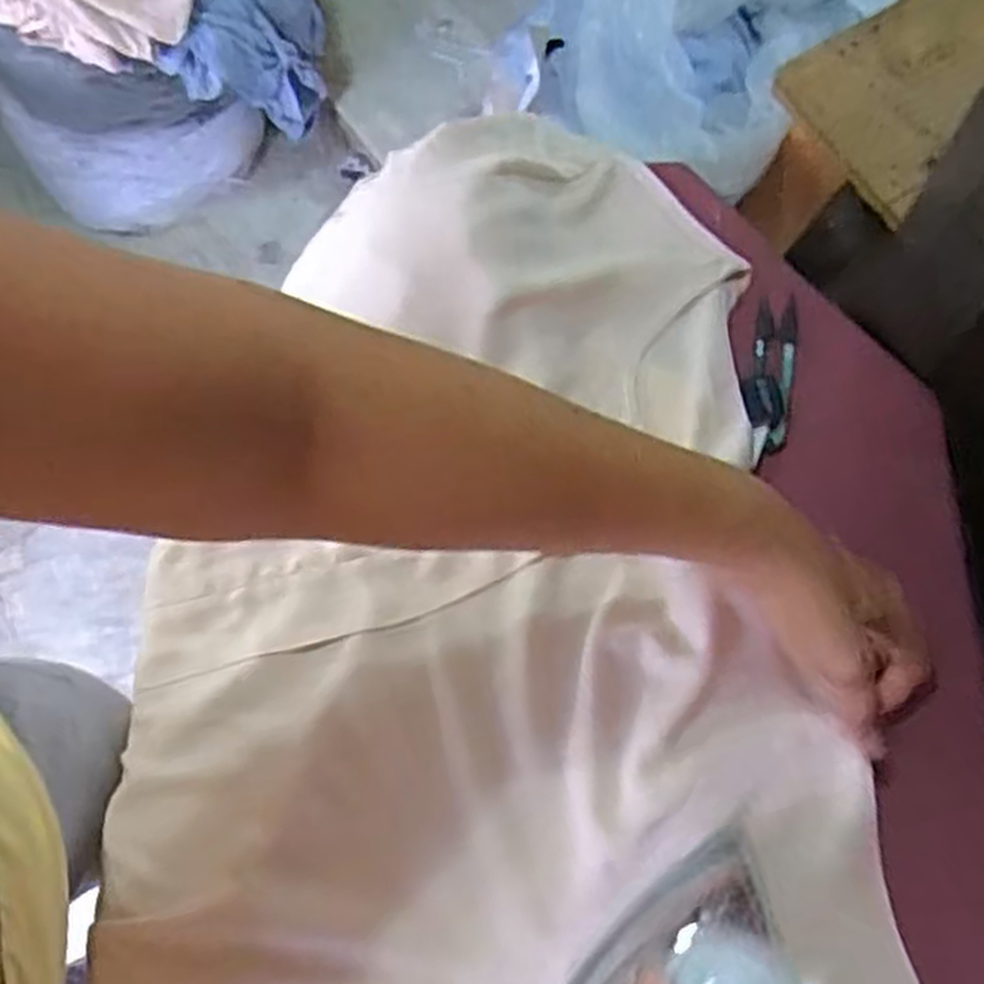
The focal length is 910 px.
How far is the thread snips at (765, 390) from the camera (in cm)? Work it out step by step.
Endpoints: (792, 296), (770, 456)
Actual span ~ 9.3 cm
Span in the image = sqrt((792 - 770)**2 + (456 - 296)**2) = 162 px
Distance from the camera = focal length * actual span / span in the image = 910 * 9.3 / 162 = 52.2 cm
